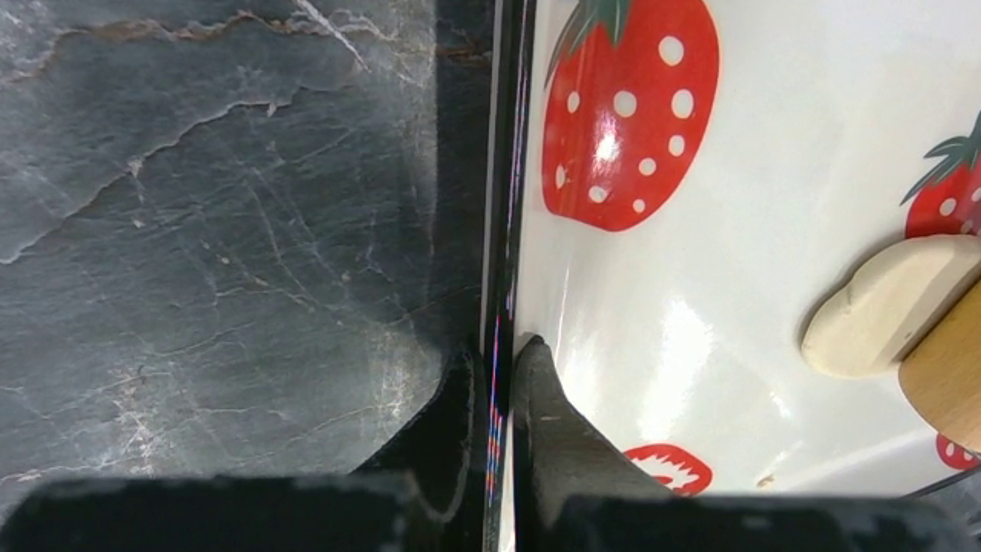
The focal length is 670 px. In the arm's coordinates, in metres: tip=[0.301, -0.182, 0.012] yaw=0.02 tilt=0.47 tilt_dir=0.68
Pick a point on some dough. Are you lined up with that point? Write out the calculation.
Dough: at (877, 316)
Going straight down, the gripper lands at: (493, 342)
Gap right in the image ≈ 0.124 m
Gap up in the image ≈ -0.024 m (measured parallel to the ground, though from here the point appears above the landing spot)
Image right, in the arm's axes = (cos(yaw), sin(yaw)) = (cos(0.02), sin(0.02)) = (1.000, 0.020)
Image up, in the arm's axes = (-sin(yaw), cos(yaw)) = (-0.020, 1.000)
Move = gap right · image right + gap up · image up = 0.124 · (1.000, 0.020) + (-0.024) · (-0.020, 1.000) = (0.124, -0.022) m
Target = tip + move = (0.301, -0.182) + (0.124, -0.022) = (0.425, -0.204) m
Distance to move = √(0.124² + (-0.022)²) = 0.126 m
Lined up (within 0.02 m)? 0.126 ≥ 0.02, so no
